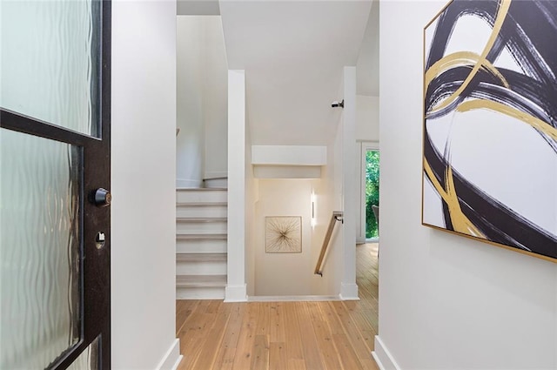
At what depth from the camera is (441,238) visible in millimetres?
1037

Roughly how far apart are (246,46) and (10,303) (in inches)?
96.7

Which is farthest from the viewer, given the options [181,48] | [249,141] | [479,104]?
[181,48]

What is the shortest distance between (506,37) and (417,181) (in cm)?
63

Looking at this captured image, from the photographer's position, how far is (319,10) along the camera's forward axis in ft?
7.25

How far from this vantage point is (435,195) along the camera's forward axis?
1.02 m

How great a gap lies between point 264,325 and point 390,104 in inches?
69.2

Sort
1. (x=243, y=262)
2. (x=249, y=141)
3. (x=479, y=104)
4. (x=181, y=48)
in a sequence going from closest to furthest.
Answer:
(x=479, y=104), (x=243, y=262), (x=249, y=141), (x=181, y=48)

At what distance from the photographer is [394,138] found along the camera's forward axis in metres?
1.45

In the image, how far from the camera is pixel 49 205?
0.74 meters

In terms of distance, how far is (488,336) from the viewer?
0.81 meters

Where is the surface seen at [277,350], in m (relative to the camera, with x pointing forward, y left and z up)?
(1.71, 0.01, -1.06)

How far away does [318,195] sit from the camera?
439 centimetres

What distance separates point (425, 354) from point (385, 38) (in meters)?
1.66

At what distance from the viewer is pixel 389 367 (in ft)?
4.73

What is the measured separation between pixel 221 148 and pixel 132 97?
3.77 m

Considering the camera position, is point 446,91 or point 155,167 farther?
point 155,167

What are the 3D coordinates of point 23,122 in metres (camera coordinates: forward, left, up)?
(0.61, 0.59, 0.14)

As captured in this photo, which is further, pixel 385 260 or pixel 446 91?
pixel 385 260

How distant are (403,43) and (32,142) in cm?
157

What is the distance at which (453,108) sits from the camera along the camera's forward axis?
3.00 ft

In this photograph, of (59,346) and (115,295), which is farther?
(115,295)

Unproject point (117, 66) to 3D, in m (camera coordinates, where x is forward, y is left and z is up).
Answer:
(1.03, 0.62, 0.45)
